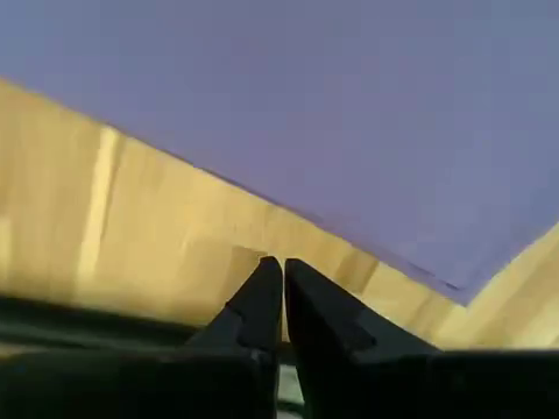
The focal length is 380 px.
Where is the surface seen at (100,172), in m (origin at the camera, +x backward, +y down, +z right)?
(-0.178, -0.018, -0.087)

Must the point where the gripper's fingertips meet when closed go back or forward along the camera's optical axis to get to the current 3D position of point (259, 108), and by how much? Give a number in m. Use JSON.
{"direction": "forward", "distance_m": 0.065}

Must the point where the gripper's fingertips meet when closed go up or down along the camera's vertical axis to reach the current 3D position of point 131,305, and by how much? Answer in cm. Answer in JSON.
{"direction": "down", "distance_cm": 3.8}

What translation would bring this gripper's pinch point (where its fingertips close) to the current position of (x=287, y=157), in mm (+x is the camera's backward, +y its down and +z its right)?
(-78, -46, 1)

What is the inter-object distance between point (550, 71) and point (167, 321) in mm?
242

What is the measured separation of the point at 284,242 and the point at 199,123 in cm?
8.1

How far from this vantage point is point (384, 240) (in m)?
0.221

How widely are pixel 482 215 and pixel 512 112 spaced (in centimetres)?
5.9

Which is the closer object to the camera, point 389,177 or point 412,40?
point 412,40

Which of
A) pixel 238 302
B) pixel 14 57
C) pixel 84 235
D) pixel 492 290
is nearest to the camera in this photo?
pixel 238 302

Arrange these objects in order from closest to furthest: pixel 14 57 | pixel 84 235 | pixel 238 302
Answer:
pixel 238 302, pixel 14 57, pixel 84 235

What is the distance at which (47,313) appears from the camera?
207mm

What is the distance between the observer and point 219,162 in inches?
7.28

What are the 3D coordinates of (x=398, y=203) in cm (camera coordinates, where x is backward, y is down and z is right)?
(-20.9, -0.3, 6.4)

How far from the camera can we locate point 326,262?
0.223 meters

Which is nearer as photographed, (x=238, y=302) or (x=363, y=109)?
(x=238, y=302)

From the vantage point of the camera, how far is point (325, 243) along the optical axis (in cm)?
21.7

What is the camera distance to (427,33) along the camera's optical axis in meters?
0.168

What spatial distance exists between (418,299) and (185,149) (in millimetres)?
174

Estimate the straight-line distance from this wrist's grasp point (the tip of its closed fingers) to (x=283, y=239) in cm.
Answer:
10.2

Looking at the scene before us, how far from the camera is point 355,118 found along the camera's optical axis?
183mm

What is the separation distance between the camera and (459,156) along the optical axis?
0.200 meters

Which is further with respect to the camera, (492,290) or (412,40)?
(492,290)

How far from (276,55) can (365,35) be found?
39 millimetres

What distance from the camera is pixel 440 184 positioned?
207 mm

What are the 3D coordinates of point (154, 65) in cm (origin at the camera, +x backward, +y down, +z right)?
(-15.9, -6.2, -5.4)

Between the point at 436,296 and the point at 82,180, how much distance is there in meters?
0.221
